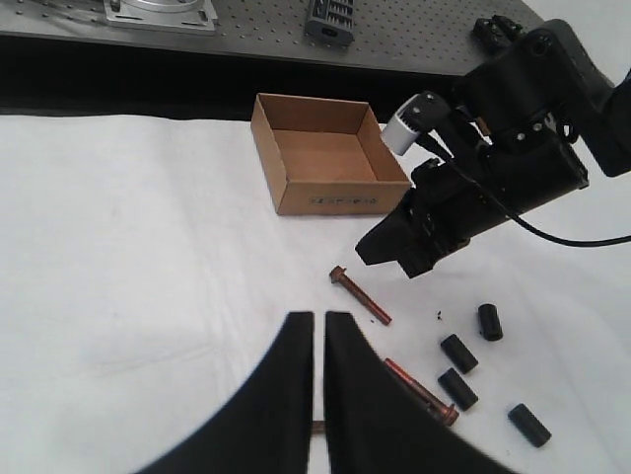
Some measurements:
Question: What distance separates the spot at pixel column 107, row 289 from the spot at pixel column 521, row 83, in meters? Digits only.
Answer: 0.348

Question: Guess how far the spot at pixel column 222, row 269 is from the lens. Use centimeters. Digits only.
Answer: 45.0

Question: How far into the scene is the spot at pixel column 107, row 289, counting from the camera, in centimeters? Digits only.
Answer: 40.7

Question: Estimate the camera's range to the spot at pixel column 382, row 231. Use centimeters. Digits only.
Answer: 39.5

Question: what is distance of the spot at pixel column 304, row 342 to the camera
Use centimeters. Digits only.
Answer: 9.8

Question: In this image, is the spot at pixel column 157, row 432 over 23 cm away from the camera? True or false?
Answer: True

